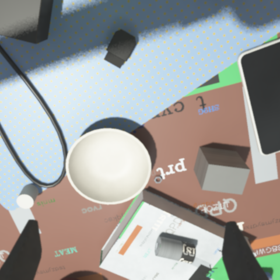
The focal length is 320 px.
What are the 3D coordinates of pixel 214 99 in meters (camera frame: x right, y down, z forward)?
(0.093, -0.051, 0.403)

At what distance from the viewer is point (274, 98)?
0.396 metres

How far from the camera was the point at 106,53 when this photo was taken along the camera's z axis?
0.364m

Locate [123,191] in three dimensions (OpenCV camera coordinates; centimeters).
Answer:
(-2.3, 6.9, 42.5)

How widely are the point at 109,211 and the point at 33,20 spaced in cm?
27.8

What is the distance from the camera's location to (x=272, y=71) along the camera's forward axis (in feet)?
1.255

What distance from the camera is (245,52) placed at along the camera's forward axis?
1.226 feet

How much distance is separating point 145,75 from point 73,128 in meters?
0.116

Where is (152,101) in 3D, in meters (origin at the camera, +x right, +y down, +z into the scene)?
(0.016, -0.048, 0.399)

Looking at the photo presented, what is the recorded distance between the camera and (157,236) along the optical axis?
44.0 cm

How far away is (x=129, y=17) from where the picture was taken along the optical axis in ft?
1.180

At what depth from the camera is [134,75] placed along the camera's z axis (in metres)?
0.386

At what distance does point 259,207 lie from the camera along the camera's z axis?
1.540 ft

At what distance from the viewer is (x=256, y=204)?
0.467 metres
